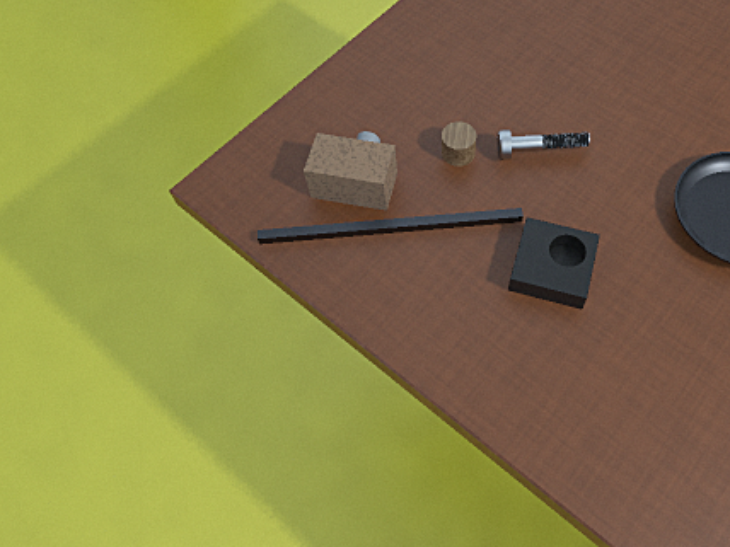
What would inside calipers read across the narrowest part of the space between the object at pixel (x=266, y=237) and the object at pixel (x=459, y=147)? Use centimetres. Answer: 6.3
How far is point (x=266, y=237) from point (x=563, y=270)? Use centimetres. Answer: 28.2
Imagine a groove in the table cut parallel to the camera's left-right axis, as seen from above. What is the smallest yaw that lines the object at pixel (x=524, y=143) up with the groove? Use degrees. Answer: 1
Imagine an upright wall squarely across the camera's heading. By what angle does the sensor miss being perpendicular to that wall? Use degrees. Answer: 28
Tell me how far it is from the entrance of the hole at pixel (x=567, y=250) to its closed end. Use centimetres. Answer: 2.0
